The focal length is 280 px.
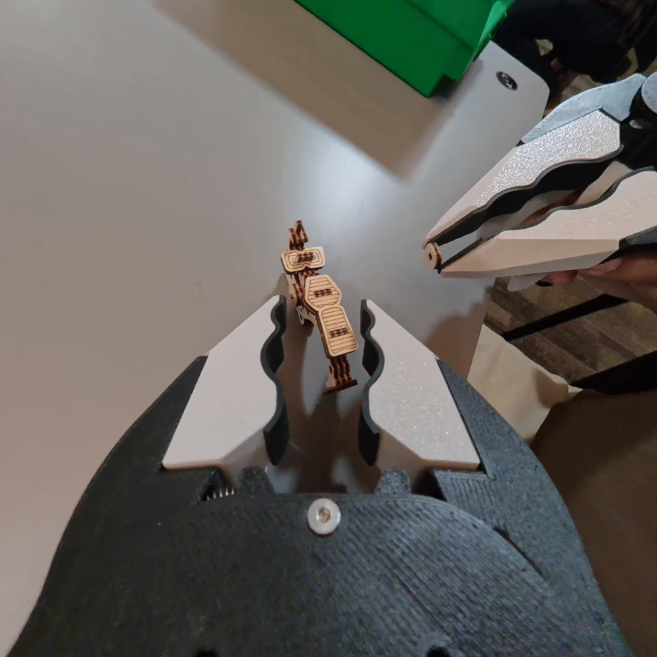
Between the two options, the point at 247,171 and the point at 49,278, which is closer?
the point at 49,278

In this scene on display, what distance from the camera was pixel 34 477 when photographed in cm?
11.2

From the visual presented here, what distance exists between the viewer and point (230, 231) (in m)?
0.176

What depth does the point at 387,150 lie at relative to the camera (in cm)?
24.7

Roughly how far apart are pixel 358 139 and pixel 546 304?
151.4cm

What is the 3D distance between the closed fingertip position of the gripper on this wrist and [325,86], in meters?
0.230

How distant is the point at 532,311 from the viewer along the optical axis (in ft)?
4.262

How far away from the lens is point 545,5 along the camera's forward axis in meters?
1.170

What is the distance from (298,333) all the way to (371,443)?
0.329 feet

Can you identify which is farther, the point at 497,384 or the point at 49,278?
the point at 497,384

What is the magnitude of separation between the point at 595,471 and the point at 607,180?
0.186 metres

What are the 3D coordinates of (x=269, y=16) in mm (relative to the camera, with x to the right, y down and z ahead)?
(-56, -298, 263)

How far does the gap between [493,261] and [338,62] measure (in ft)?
0.932

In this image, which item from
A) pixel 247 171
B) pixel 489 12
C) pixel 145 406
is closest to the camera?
pixel 145 406

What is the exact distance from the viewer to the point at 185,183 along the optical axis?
178mm

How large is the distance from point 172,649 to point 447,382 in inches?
3.10

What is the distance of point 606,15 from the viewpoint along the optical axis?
3.818 ft

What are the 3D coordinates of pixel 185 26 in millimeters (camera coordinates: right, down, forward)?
(-117, -247, 226)

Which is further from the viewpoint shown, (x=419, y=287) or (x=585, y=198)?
(x=419, y=287)

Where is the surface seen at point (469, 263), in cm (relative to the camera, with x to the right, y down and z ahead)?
(6.2, -2.9, 12.2)

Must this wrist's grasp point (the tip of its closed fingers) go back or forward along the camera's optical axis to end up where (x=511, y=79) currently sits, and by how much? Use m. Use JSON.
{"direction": "forward", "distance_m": 0.215}

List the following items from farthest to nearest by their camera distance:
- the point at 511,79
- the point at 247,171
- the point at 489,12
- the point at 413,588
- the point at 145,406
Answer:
the point at 511,79, the point at 489,12, the point at 247,171, the point at 145,406, the point at 413,588

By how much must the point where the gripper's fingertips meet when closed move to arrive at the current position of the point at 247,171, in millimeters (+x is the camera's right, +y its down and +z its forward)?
(-57, -97, 43)

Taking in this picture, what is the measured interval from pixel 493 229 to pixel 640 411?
0.614 feet

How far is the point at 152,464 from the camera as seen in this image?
6.2 centimetres

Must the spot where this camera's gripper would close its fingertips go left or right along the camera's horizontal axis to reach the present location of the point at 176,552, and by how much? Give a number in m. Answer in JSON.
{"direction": "left", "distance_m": 0.025}

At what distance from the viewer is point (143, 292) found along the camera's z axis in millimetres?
148
